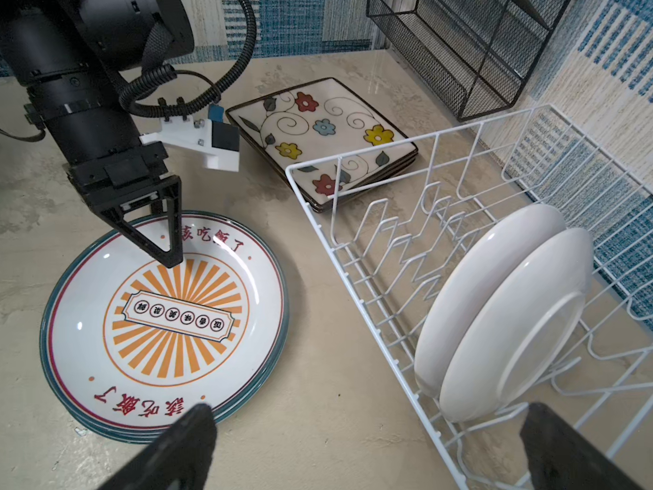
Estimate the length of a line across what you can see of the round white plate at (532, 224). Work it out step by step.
Physical size: about 16.5 cm
Edges: (414, 373), (543, 204)
Size in pixels = sqrt((543 - 414)^2 + (373 - 204)^2) = 213 px
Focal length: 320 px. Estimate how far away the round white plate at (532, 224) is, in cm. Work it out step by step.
Depth = focal length * physical size / size in pixels = 320 * 16.5 / 213 = 24.8 cm
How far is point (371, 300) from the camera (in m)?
0.380
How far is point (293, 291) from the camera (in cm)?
37.8
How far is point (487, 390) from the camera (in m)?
0.247
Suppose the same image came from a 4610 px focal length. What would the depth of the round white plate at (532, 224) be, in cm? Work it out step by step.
Depth = focal length * physical size / size in pixels = 4610 * 16.5 / 213 = 357.1 cm
